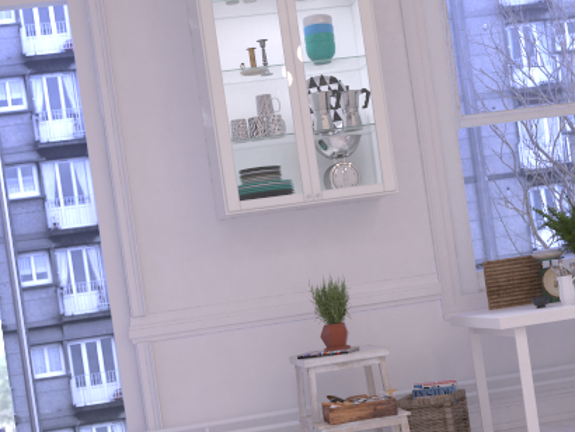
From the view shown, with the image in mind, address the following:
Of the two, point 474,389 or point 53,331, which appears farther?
point 53,331

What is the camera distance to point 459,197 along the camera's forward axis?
6345 millimetres

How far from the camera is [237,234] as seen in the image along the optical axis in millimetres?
6115

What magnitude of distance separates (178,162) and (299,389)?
4.10ft

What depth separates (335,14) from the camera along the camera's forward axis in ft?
19.2

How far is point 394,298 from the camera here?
6197mm

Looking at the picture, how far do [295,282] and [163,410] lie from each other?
897 millimetres

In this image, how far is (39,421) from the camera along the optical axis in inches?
361

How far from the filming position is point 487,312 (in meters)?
5.83

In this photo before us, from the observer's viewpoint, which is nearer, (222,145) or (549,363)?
(222,145)

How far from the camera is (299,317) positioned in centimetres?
612

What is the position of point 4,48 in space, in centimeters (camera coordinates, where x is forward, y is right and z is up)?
(930, -208, 123)

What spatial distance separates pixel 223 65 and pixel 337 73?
53 centimetres

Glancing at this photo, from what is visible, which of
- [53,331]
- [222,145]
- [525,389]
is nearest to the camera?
[525,389]

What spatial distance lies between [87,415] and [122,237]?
356 centimetres

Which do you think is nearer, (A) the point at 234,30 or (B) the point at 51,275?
(A) the point at 234,30

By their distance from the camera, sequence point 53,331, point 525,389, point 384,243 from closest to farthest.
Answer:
point 525,389, point 384,243, point 53,331

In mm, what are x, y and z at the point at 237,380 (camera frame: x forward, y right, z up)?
(6067, -244, -808)

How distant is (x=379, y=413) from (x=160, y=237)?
4.72 feet

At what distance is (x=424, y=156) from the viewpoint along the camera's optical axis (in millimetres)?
6279

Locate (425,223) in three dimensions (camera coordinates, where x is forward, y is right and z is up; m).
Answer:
(6.27, 0.70, -0.04)

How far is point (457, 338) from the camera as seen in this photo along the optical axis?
6.26 meters

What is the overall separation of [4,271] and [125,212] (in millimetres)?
1178
